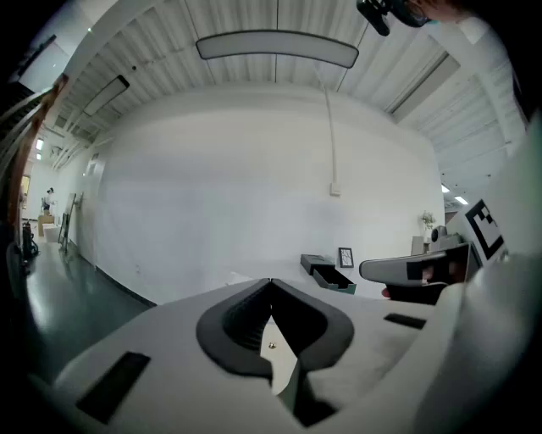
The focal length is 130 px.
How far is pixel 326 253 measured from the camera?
2.918 feet

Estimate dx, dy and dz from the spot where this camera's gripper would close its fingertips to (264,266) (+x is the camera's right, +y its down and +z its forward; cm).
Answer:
(-4.7, 30.2, 76.9)

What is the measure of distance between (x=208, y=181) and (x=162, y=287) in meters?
1.02

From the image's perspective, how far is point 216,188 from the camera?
92.2 centimetres

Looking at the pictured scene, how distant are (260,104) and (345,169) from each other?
99.6 centimetres

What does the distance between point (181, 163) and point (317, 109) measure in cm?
136.2

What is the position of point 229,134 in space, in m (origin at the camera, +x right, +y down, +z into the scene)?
(-0.345, -0.710, 0.964)

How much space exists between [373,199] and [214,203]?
131.1 cm

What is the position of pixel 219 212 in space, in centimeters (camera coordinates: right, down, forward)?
(-37.2, -3.3, 90.8)

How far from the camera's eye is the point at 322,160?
3.111 feet

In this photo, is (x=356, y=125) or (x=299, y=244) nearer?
(x=299, y=244)

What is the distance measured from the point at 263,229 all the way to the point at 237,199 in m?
0.29

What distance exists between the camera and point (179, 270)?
863mm

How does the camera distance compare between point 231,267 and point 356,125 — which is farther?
point 356,125

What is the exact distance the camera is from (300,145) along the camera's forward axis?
0.96m

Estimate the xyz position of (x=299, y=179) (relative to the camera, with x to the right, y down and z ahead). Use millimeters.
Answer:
(220, -284, 933)

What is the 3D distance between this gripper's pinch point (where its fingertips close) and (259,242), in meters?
0.80

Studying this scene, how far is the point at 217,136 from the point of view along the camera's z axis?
96.3cm

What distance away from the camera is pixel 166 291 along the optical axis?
0.84 m

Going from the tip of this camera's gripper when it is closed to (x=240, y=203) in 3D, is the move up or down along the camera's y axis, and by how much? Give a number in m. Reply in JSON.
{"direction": "up", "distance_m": 0.148}

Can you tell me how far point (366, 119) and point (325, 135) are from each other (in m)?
0.65

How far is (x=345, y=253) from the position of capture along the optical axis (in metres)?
0.87

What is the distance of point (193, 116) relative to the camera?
0.99m

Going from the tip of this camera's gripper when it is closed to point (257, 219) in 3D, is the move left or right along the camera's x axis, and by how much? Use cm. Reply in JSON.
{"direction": "left", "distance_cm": 9.6}

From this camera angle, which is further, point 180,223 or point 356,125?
point 356,125
